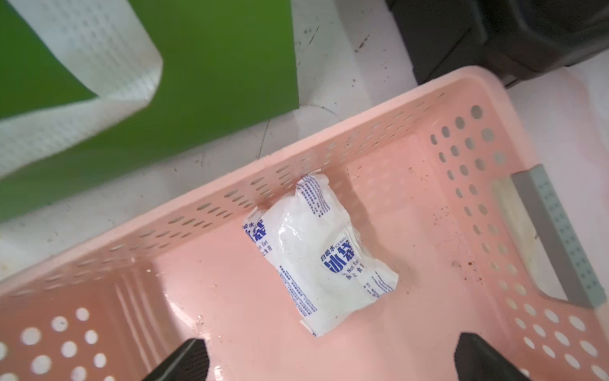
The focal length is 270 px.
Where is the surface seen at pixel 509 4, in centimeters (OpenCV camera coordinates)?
(9.8, -8.2, 12.0)

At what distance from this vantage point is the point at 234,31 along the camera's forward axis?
4.53 inches

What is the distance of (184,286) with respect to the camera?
209 mm

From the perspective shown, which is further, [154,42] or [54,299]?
[54,299]

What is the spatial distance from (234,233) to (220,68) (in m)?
0.12

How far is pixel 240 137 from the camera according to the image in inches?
8.87

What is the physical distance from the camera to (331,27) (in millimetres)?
238

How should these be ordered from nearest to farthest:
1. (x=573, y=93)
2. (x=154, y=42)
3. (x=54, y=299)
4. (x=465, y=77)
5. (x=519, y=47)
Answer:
(x=154, y=42)
(x=519, y=47)
(x=465, y=77)
(x=54, y=299)
(x=573, y=93)

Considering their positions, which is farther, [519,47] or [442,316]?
[442,316]

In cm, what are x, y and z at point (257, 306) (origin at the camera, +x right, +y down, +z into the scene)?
(-3.5, 8.3, 20.8)

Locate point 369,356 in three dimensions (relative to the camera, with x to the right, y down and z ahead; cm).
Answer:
(5.2, 12.2, 20.4)

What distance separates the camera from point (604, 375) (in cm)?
14.0

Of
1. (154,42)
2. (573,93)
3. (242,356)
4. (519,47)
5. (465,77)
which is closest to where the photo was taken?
(154,42)

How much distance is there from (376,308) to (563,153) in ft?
0.73

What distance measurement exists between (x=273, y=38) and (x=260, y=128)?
10.2cm

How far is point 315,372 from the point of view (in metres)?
0.20

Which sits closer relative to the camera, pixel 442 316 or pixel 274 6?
pixel 274 6

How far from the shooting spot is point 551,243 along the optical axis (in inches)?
5.64

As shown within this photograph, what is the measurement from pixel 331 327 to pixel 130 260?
0.454ft

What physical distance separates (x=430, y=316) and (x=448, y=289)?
26mm

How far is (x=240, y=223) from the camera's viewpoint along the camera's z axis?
0.22 m

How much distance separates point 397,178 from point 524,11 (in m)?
0.13

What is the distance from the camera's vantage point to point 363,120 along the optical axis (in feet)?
0.47
